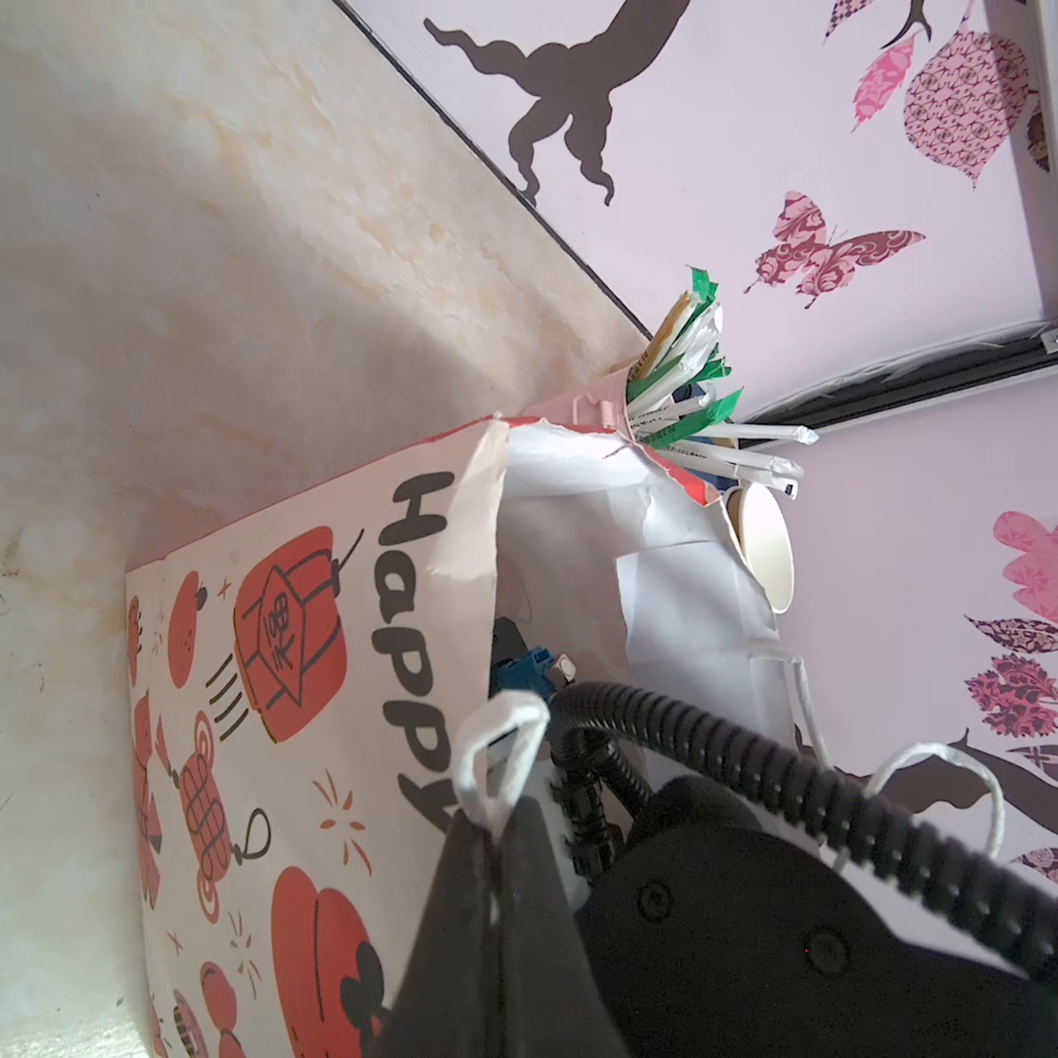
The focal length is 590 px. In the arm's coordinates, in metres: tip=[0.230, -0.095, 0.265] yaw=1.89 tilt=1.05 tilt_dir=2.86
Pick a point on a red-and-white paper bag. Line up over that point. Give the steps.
Red-and-white paper bag: at (293, 689)
Going straight down, the gripper lands at: (87, 767)
Error right in the image ≈ 0.002 m
Error up in the image ≈ 0.025 m
Image right, in the arm's axes = (cos(yaw), sin(yaw)) = (cos(1.89), sin(1.89)) = (-0.314, 0.949)
Image up, in the arm's axes = (-sin(yaw), cos(yaw)) = (-0.949, -0.314)
Move = error right · image right + error up · image up = 0.002 · (-0.314, 0.949) + 0.025 · (-0.949, -0.314) = (-0.024, -0.006) m
Goal = tip + move = (0.230, -0.095) + (-0.024, -0.006) = (0.206, -0.101) m
Distance to move = √((-0.024)² + (-0.006)²) = 0.025 m
Lined up to begin with (within 0.02 m)? 0.025 ≥ 0.02, so no
